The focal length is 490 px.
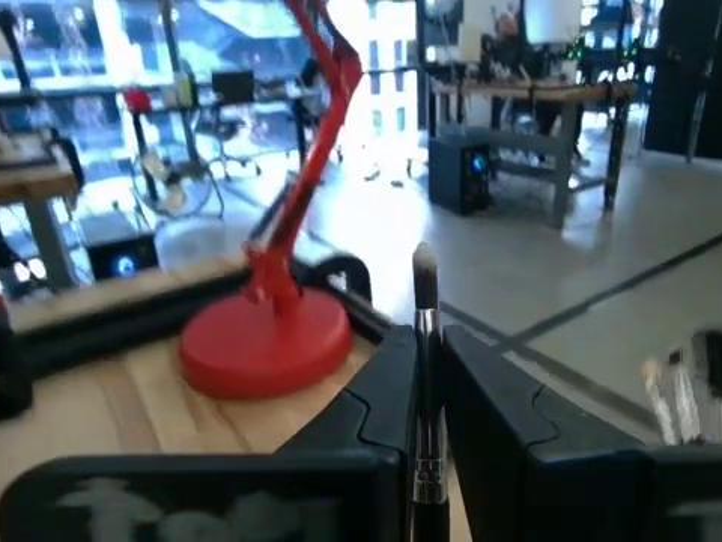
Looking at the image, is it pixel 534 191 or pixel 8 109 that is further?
pixel 534 191

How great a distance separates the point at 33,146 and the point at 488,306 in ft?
5.965

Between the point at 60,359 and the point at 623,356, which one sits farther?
the point at 623,356

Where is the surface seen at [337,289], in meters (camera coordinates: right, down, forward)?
(-0.023, 0.019, 0.509)

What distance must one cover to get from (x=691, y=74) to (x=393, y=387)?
16.905 feet

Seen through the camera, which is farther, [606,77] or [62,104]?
[62,104]

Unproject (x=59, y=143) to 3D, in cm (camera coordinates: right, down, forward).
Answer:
(-97.1, -41.0, 162.5)

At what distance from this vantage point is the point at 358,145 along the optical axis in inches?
199.04

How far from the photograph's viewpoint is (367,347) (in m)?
0.437

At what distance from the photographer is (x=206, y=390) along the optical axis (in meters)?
0.389

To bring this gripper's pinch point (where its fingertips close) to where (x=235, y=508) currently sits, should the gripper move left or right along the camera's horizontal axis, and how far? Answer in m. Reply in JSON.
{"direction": "left", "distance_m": 0.026}

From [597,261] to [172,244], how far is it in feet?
8.199

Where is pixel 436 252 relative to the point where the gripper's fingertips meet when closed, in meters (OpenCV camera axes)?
(0.425, -0.127, 2.713)

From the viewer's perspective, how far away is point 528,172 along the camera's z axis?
10.758ft

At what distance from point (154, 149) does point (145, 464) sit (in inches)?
161.35

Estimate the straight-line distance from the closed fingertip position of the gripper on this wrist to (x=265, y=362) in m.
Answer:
0.296

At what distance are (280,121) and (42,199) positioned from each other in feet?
11.766

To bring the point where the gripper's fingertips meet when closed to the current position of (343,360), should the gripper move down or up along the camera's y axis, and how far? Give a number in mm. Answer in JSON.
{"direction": "down", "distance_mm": 58}

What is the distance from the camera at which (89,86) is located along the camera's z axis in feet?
12.335

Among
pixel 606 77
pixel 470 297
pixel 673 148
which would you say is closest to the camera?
pixel 470 297

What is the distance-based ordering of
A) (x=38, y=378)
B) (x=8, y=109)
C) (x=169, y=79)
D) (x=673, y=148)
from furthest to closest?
1. (x=673, y=148)
2. (x=169, y=79)
3. (x=8, y=109)
4. (x=38, y=378)

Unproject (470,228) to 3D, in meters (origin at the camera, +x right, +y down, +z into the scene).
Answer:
(0.705, -0.277, 3.125)

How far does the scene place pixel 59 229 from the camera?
1368 mm

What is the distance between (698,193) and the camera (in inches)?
138.16

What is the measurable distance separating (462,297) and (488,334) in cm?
34.8

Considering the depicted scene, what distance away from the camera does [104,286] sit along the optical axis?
58.5cm

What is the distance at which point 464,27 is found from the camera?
11.330 ft
